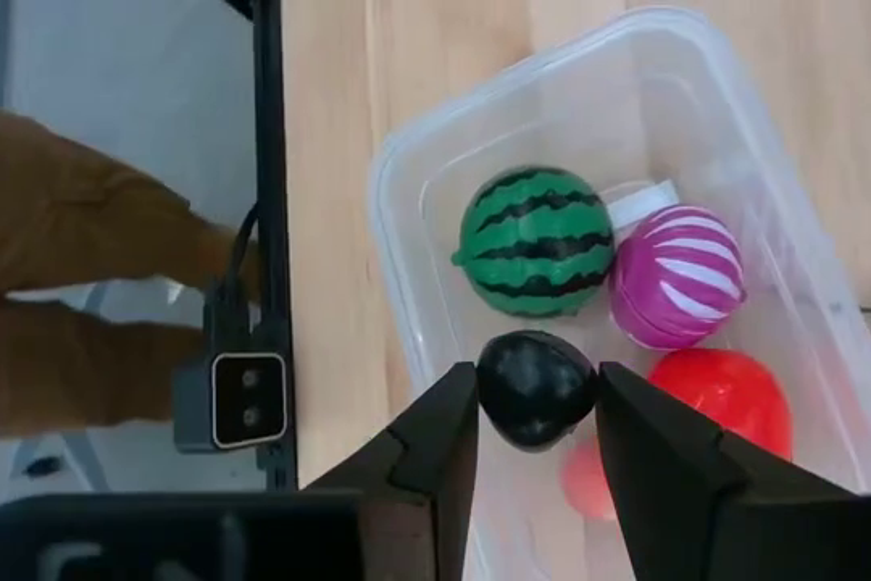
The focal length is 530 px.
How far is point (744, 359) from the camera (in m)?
0.187
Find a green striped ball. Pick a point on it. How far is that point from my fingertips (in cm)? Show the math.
Where the fingertips would meet: at (548, 383), depth ≈ 10.9 cm
Green striped ball: at (537, 242), depth ≈ 18.4 cm
Ahead = object depth - fingertip depth = 18.4 - 10.9 = 7.5 cm
Right of the fingertips ≈ 0.3 cm
Down from the fingertips ≈ -3.7 cm
Total distance = √(ahead² + right² + down²) = √(7.5² + 0.3² + (-3.7)²) = 8.4 cm
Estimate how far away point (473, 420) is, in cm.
8.4
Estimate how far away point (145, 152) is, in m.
1.470
